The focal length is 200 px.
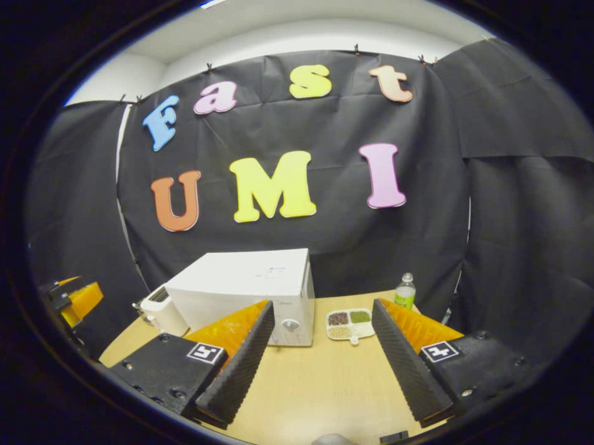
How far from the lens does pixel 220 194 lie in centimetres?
83.7

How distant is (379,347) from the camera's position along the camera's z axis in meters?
0.42

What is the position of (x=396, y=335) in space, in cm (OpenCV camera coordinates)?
(5.2, 6.9, 7.9)

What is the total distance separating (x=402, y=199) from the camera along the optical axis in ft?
2.54

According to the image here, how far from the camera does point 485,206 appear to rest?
23.11 inches

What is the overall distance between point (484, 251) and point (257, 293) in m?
1.00

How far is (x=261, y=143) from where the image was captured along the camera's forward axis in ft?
2.62

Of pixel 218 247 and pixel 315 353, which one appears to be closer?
pixel 315 353

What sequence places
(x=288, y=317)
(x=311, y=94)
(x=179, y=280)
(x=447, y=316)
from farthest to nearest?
1. (x=447, y=316)
2. (x=311, y=94)
3. (x=179, y=280)
4. (x=288, y=317)

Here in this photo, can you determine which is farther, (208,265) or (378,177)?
(378,177)

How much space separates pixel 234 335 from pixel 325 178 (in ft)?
2.57

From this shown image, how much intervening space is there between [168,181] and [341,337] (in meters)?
1.08

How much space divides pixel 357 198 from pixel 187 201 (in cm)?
80.0

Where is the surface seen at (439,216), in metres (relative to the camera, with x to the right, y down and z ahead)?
(0.670, -0.037, 0.758)

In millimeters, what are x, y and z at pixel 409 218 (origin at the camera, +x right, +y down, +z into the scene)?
(506, -24, 786)

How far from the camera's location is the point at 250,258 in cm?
66.9

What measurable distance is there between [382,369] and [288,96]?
1198 millimetres

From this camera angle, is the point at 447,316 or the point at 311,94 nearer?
the point at 311,94

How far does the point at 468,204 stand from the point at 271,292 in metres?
1.01

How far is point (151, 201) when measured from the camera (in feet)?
2.84

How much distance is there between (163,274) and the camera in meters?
0.95

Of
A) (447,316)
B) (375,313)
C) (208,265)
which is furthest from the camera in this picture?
(447,316)

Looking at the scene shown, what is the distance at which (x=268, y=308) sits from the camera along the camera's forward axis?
0.13 m
